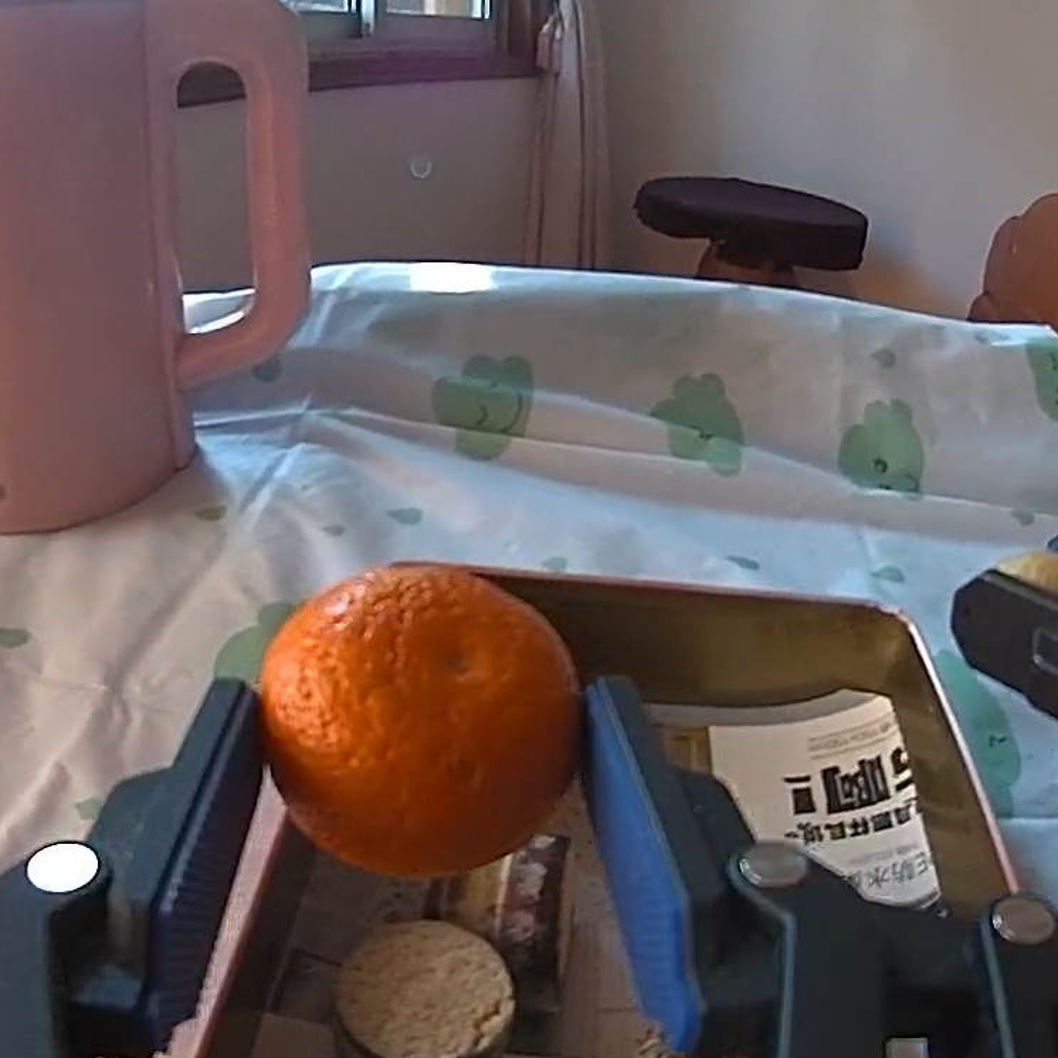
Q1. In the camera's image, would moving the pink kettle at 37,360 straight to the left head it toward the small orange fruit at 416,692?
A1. No

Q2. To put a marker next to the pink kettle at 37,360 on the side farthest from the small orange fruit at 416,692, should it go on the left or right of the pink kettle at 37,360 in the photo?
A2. Left

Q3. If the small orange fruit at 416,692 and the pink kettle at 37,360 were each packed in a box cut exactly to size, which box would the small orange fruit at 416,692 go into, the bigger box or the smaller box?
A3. The smaller box

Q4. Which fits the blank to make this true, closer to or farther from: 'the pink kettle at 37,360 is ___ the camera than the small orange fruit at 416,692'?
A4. Farther from

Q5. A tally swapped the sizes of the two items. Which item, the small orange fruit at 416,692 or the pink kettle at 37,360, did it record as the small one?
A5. The pink kettle

